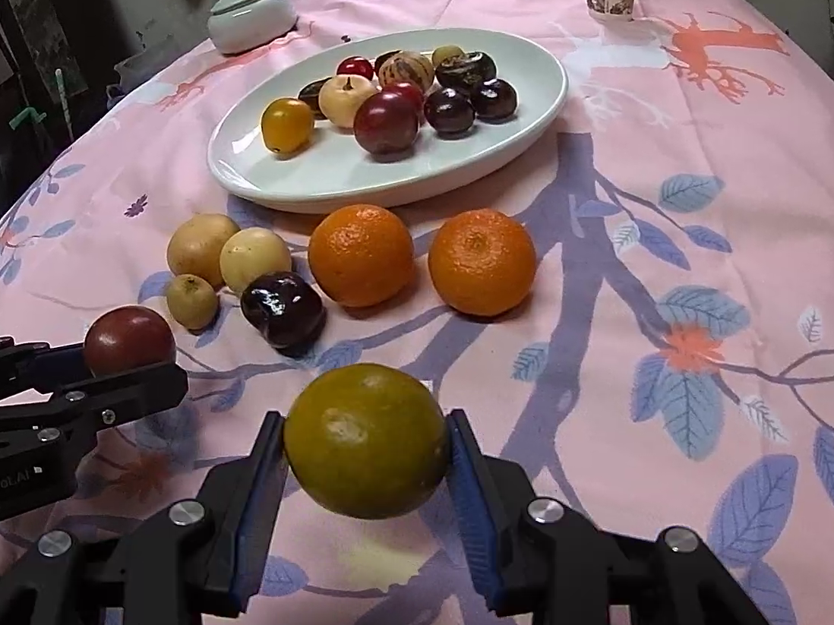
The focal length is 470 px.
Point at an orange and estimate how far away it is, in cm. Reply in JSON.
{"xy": [481, 257], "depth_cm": 17.9}
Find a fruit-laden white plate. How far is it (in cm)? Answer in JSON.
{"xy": [334, 174], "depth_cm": 28.9}
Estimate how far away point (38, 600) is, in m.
0.046
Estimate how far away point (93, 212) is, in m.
0.377
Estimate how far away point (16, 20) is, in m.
1.216
